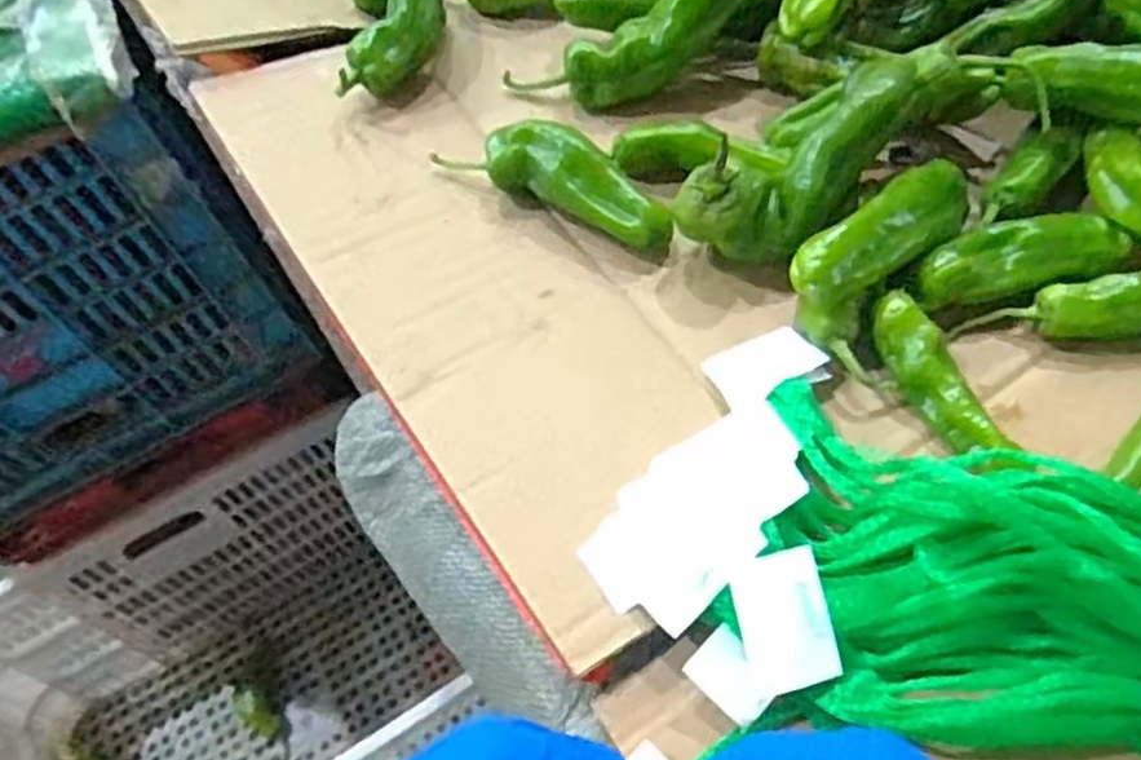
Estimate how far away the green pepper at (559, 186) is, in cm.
56.6
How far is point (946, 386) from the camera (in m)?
0.482
